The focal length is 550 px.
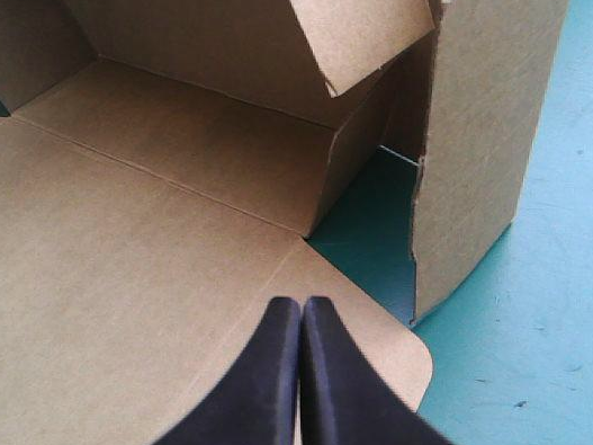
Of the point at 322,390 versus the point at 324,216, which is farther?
the point at 324,216

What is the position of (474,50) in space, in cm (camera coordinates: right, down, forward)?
(6.1, -5.9, 19.0)

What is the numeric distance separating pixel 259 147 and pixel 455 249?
170 mm

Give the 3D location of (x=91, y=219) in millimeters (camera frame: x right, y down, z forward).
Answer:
(-131, -2, 358)

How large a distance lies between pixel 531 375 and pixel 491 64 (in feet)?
0.494

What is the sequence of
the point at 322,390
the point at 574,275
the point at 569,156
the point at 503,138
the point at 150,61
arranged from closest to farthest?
1. the point at 322,390
2. the point at 503,138
3. the point at 574,275
4. the point at 569,156
5. the point at 150,61

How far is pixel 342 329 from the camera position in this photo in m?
0.104

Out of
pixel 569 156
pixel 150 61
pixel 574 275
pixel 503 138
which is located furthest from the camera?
pixel 150 61

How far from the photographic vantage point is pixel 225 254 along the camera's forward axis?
1.086 feet

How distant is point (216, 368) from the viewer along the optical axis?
11.18 inches

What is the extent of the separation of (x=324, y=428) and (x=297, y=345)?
0.084 feet

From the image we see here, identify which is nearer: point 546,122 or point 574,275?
point 574,275

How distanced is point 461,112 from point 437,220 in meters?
0.053

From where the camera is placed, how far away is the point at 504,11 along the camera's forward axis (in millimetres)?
193

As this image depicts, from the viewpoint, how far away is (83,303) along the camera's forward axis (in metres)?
0.315

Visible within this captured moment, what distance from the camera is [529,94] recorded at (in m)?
0.253

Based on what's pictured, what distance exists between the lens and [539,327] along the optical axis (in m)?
0.286

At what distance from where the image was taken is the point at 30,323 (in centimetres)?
30.9

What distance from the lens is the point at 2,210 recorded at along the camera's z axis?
37.0 centimetres

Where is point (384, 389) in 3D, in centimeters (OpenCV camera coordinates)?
(1.3, 2.5, 8.5)

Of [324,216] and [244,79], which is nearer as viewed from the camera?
[324,216]
